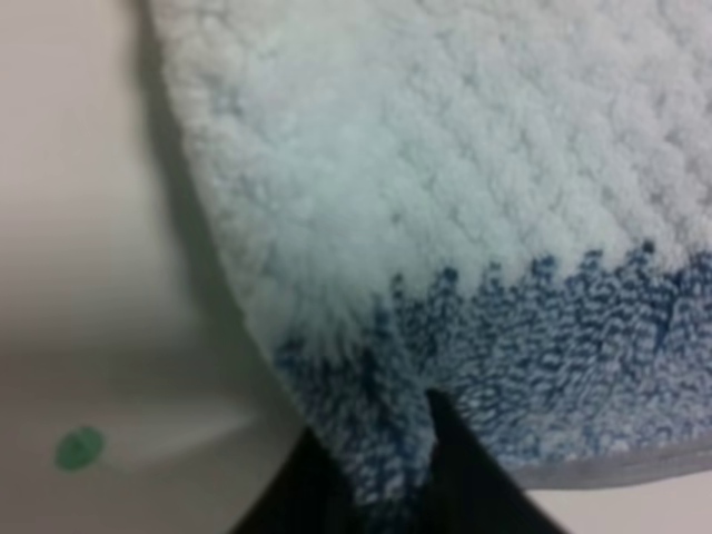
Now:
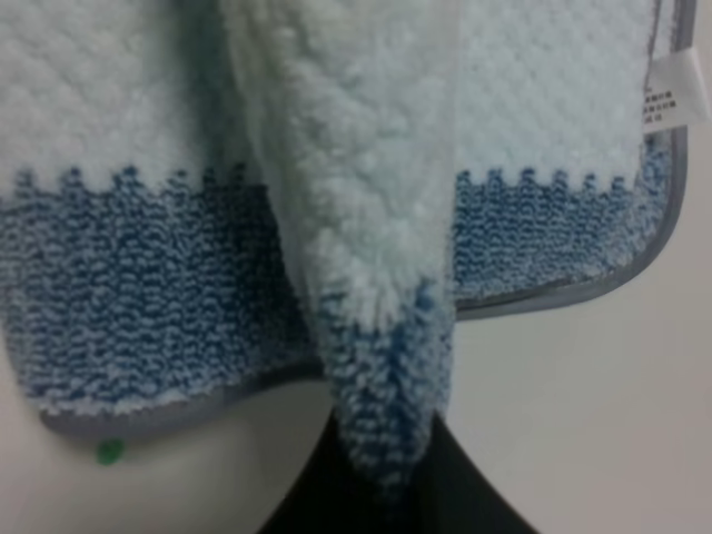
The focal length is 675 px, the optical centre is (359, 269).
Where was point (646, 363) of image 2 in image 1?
out of view
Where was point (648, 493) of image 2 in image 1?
out of view
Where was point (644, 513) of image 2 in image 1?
out of view
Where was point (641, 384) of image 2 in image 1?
out of view
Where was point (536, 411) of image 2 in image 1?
[669, 513]
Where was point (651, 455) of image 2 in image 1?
out of view
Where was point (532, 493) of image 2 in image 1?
out of view
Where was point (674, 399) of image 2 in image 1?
out of view
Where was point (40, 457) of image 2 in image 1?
out of view
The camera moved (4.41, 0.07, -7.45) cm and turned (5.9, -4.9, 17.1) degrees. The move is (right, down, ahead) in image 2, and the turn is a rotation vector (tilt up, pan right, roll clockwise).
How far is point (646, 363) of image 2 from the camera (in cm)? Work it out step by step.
Match in image 1: out of view, so can't triangulate
Estimated depth ≈ 23.2 cm
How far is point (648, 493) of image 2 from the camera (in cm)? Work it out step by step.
Match in image 1: out of view, so can't triangulate
Estimated depth ≈ 24.6 cm
